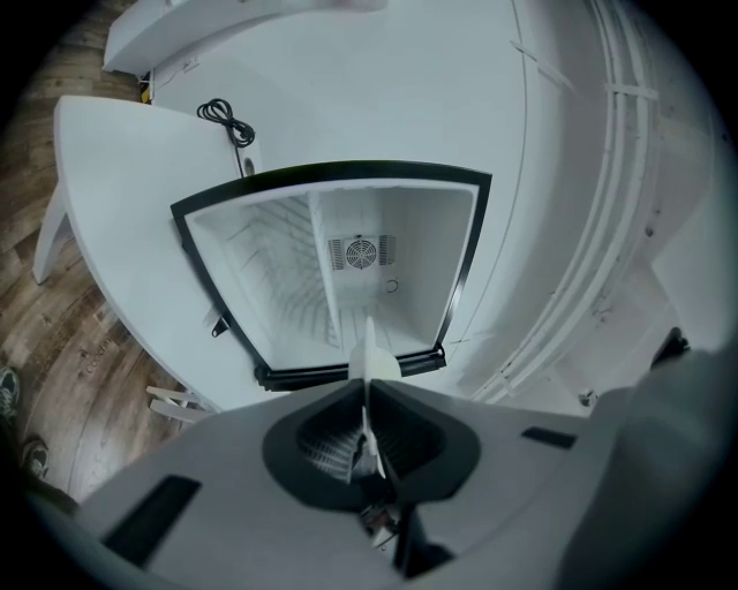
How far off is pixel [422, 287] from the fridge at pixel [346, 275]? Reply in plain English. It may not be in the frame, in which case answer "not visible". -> The distance from the fridge at pixel [346, 275] to pixel [422, 287] is 22 centimetres.
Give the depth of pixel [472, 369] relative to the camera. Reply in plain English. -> From the lens, pixel [472, 369] is about 231 centimetres away.
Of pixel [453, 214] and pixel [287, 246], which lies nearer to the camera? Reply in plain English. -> Checking pixel [453, 214] against pixel [287, 246], the one with less depth is pixel [453, 214].
